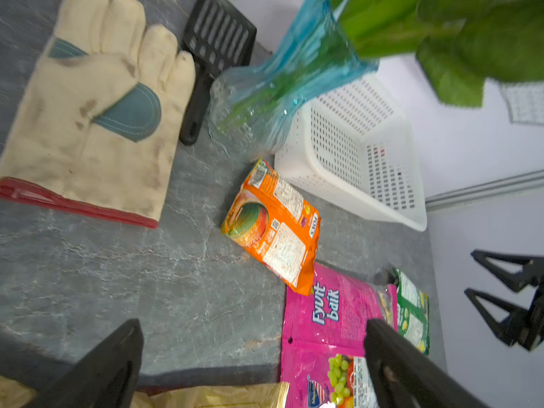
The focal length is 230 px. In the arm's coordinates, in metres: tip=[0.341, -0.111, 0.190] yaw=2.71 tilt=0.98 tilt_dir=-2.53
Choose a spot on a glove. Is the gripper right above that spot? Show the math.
Glove: pixel (85, 160)
Where the gripper would land: (144, 305)
Offset right in the picture ≈ -0.073 m
Offset up in the picture ≈ 0.122 m
Picture right, in the arm's axes = (cos(yaw), sin(yaw)) = (cos(2.71), sin(2.71)) = (-0.908, 0.418)
Picture up, in the arm's axes = (-sin(yaw), cos(yaw)) = (-0.418, -0.908)
Move = offset right · picture right + offset up · picture up = -0.073 · (-0.908, 0.418) + 0.122 · (-0.418, -0.908) = (0.015, -0.141) m
Goal = tip + move = (0.341, -0.111) + (0.015, -0.141) = (0.356, -0.252) m
Distance to move = √(0.015² + (-0.141)²) = 0.142 m
Lined up (within 0.02 m)? 0.142 ≥ 0.02, so no
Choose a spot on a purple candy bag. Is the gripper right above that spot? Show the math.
Purple candy bag: pixel (325, 373)
Where the gripper would land: (144, 305)
Offset right in the picture ≈ 0.243 m
Offset up in the picture ≈ -0.091 m
Picture right, in the arm's axes = (cos(yaw), sin(yaw)) = (cos(2.71), sin(2.71)) = (-0.908, 0.418)
Picture up, in the arm's axes = (-sin(yaw), cos(yaw)) = (-0.418, -0.908)
Move = offset right · picture right + offset up · picture up = 0.243 · (-0.908, 0.418) + (-0.091) · (-0.418, -0.908) = (-0.183, 0.184) m
Goal = tip + move = (0.341, -0.111) + (-0.183, 0.184) = (0.158, 0.073) m
Distance to move = √((-0.183)² + 0.184²) = 0.260 m
Lined up (within 0.02 m)? 0.260 ≥ 0.02, so no
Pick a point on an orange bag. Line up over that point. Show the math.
Orange bag: pixel (271, 223)
Where the gripper would land: (144, 305)
Offset right in the picture ≈ 0.143 m
Offset up in the picture ≈ 0.092 m
Picture right, in the arm's axes = (cos(yaw), sin(yaw)) = (cos(2.71), sin(2.71)) = (-0.908, 0.418)
Picture up, in the arm's axes = (-sin(yaw), cos(yaw)) = (-0.418, -0.908)
Move = offset right · picture right + offset up · picture up = 0.143 · (-0.908, 0.418) + 0.092 · (-0.418, -0.908) = (-0.168, -0.024) m
Goal = tip + move = (0.341, -0.111) + (-0.168, -0.024) = (0.173, -0.135) m
Distance to move = √((-0.168)² + (-0.024)²) = 0.170 m
Lined up before the move (within 0.02 m)? 0.170 ≥ 0.02, so no
